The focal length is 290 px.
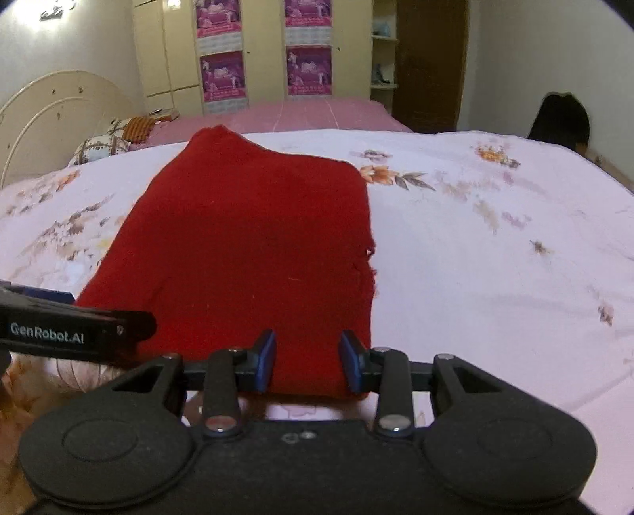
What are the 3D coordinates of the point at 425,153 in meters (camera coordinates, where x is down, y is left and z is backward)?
(-0.184, -0.182, -0.413)

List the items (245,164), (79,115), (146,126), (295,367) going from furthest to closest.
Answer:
(146,126) → (79,115) → (245,164) → (295,367)

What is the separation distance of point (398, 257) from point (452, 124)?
11.393ft

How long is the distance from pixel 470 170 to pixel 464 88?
3213mm

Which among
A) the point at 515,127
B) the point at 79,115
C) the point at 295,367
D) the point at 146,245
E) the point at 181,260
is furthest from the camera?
the point at 515,127

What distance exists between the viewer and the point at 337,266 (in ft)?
0.595

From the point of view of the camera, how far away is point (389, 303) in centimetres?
20.1

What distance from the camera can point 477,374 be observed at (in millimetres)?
77

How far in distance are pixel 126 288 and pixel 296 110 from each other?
5.524ft

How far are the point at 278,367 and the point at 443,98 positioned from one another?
3.495m

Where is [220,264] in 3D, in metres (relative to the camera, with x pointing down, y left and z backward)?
(-0.004, 0.056, -0.178)

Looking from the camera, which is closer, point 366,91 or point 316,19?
point 316,19

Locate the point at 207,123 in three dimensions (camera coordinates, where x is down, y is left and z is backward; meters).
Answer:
(-0.992, 0.687, -1.721)

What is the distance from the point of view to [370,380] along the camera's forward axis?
96 millimetres

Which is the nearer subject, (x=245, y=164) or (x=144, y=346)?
(x=144, y=346)

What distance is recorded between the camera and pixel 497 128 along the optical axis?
226.5 cm

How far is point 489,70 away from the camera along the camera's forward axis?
2.063m

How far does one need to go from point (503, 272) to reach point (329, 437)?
0.238 metres

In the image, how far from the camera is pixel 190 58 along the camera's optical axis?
1.917 m

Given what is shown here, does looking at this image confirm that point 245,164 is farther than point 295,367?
Yes

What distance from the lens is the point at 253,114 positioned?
1558 mm

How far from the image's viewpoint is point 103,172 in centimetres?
43.5

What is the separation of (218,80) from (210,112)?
31.9 centimetres
